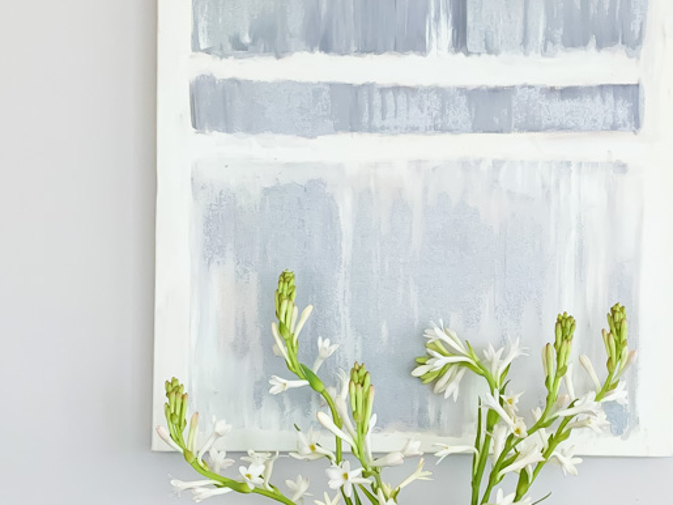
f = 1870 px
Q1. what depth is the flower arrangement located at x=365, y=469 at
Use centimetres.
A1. 204.3

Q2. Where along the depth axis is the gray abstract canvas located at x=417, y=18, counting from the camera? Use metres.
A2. 2.199

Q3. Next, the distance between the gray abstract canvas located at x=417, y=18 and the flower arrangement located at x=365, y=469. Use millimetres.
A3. 538

